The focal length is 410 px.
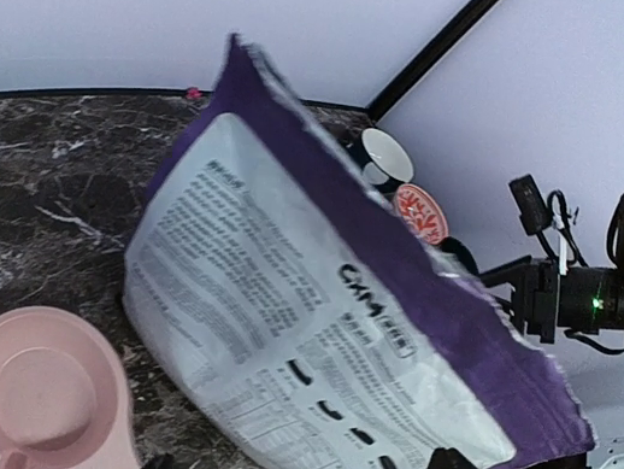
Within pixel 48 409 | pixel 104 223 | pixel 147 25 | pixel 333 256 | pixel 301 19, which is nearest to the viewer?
pixel 333 256

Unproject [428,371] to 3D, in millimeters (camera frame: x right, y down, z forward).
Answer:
(57, 66, 188)

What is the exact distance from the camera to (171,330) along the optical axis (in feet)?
0.82

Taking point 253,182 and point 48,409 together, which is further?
point 48,409

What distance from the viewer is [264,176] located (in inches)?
7.53

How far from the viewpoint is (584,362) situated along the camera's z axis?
624 mm

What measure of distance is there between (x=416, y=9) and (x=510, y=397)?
27.35 inches

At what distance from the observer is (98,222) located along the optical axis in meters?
0.40

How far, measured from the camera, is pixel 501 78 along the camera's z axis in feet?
2.29

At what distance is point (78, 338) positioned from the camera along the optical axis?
294mm

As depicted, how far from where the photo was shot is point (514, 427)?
178 mm

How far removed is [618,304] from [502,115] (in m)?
0.52

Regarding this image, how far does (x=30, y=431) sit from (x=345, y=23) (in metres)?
0.69

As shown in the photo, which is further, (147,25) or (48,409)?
(147,25)

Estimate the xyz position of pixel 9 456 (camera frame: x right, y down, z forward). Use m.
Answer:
(-0.219, 0.158, 0.212)

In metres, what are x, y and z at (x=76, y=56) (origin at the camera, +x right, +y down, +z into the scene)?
(-0.300, -0.234, 0.441)

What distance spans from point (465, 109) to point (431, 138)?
0.322 feet

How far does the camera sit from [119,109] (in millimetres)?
489

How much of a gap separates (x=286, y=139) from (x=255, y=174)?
32mm

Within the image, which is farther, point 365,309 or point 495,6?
point 495,6

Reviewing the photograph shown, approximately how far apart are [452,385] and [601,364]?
639 millimetres

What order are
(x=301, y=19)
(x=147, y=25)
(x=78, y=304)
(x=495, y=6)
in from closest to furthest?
1. (x=78, y=304)
2. (x=147, y=25)
3. (x=301, y=19)
4. (x=495, y=6)

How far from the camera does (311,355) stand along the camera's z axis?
0.704 ft
